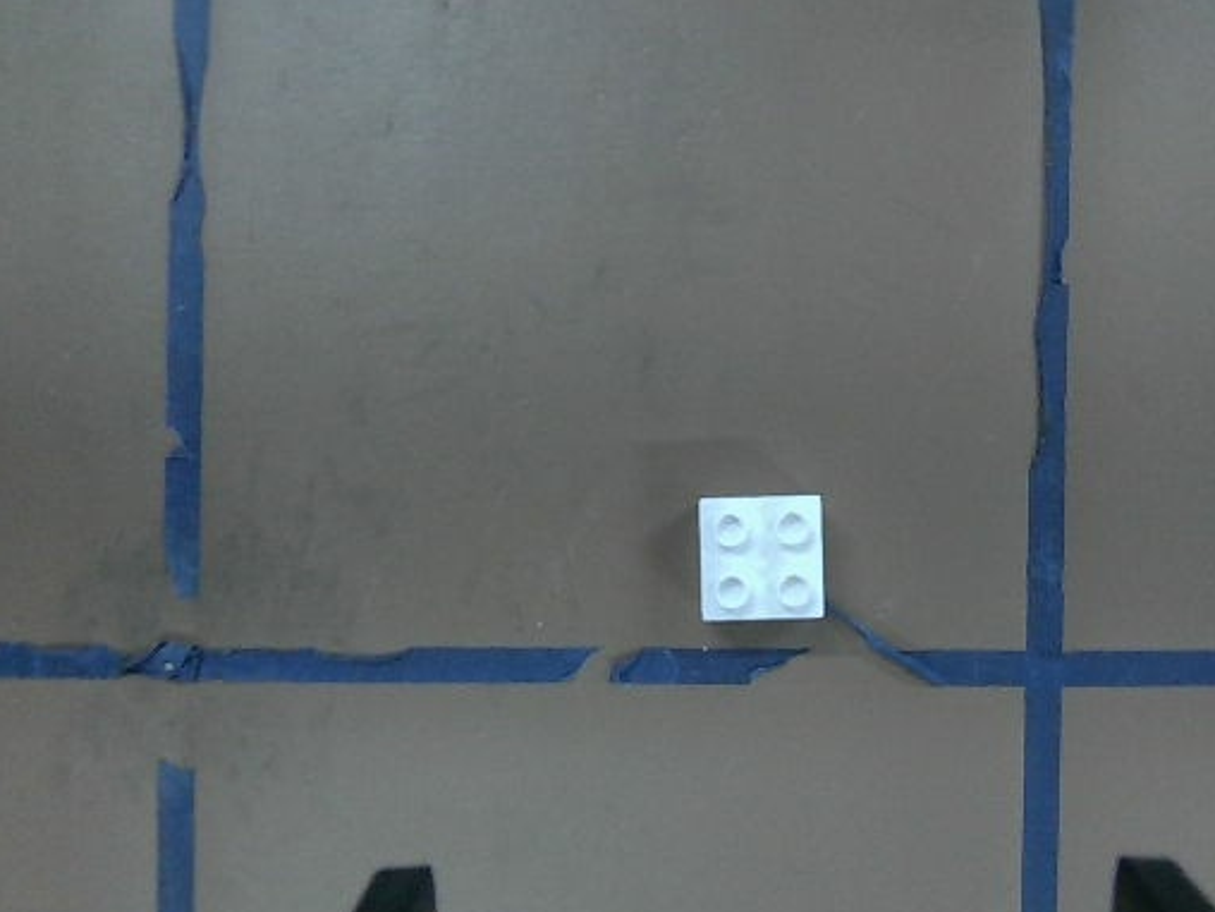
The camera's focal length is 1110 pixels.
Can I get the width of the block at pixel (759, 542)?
31mm
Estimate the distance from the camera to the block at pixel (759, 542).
283mm
